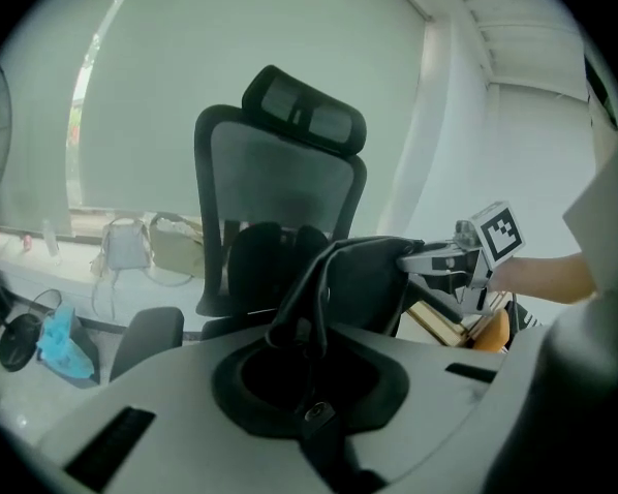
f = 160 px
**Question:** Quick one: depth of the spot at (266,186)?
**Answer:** 15.7 inches

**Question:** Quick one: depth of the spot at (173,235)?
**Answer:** 20.1 inches

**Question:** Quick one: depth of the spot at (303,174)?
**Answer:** 17.3 inches

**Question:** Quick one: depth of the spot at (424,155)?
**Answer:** 31.0 inches

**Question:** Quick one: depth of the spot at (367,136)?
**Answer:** 29.0 inches

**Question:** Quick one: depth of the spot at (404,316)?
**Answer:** 54.2 inches

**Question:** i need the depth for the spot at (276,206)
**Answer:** 16.8 inches

